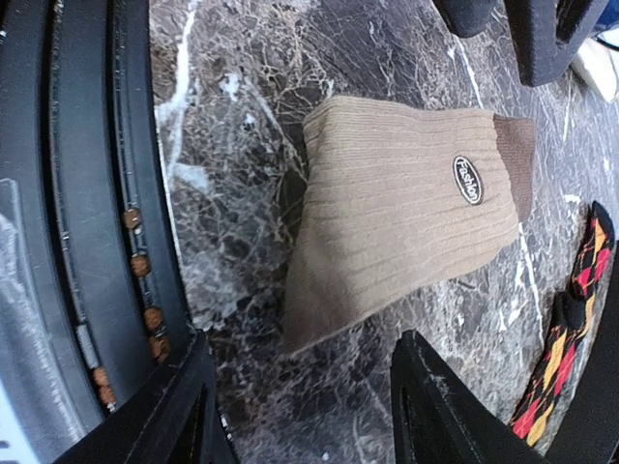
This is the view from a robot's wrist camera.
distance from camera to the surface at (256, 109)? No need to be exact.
about 13 centimeters
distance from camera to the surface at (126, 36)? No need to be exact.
about 11 centimeters
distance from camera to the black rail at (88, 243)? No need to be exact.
about 11 centimeters
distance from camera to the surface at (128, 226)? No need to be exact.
about 11 centimeters
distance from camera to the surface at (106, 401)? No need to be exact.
about 10 centimeters
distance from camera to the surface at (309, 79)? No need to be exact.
about 15 centimeters
